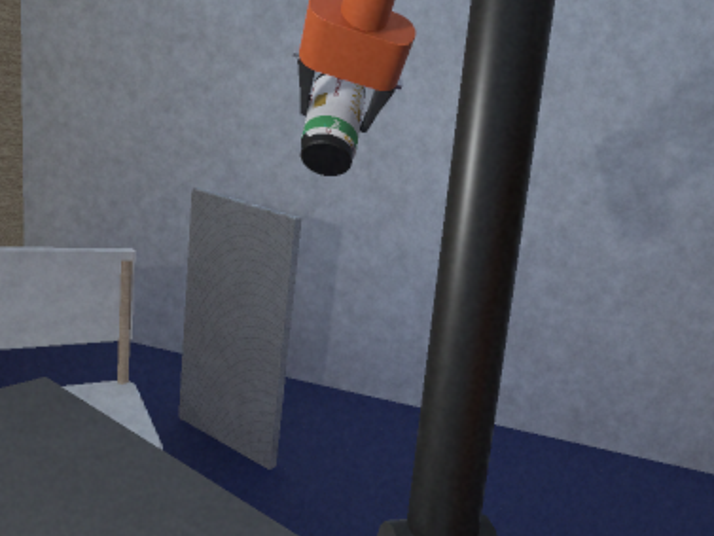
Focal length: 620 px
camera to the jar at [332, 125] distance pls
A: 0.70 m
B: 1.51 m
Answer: A: 0.70 m
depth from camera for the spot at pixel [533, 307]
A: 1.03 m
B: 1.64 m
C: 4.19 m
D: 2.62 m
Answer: D: 2.62 m
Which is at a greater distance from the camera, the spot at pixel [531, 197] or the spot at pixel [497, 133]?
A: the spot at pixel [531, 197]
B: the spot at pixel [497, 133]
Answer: A: the spot at pixel [531, 197]
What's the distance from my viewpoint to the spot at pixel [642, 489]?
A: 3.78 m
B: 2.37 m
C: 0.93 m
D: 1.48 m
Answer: B: 2.37 m
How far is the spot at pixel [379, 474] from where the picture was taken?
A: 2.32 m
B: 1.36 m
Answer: A: 2.32 m
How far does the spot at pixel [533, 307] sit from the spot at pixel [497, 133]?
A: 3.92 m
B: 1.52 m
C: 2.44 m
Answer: C: 2.44 m
